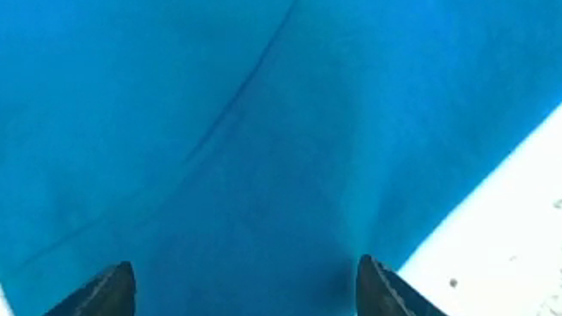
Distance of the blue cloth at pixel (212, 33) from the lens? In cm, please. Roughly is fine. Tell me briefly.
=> Looks like 16 centimetres.
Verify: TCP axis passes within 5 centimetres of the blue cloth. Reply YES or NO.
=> YES
